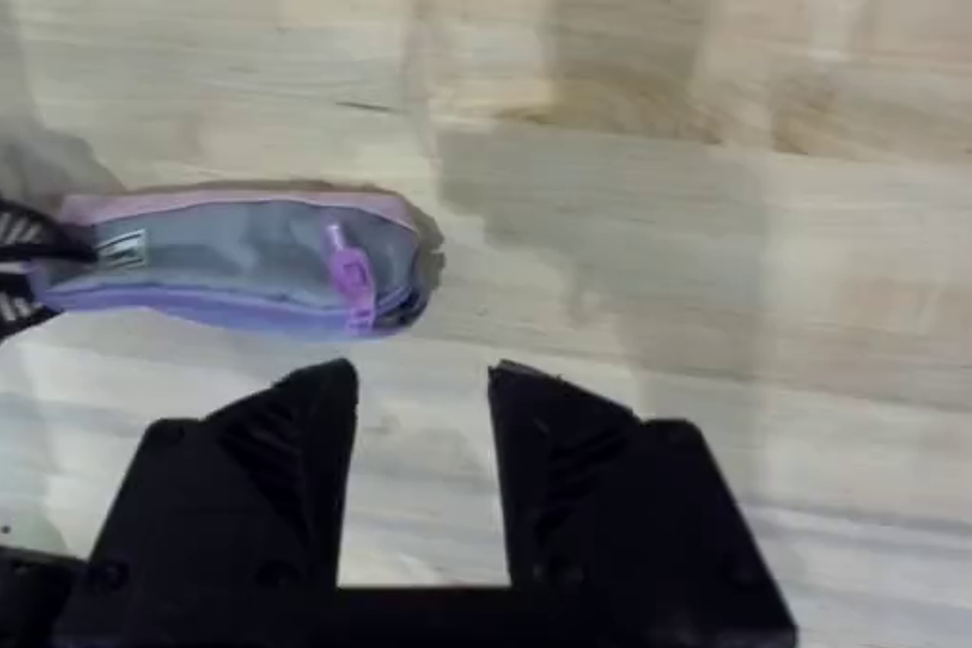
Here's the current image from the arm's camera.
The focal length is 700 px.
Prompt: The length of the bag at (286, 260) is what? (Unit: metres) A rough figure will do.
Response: About 0.17 metres.

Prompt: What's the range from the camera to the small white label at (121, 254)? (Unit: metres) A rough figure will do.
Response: About 0.37 metres.

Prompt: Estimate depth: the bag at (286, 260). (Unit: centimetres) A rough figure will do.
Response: About 35 centimetres.

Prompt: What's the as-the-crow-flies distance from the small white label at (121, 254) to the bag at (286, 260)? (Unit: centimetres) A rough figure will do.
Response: About 9 centimetres.

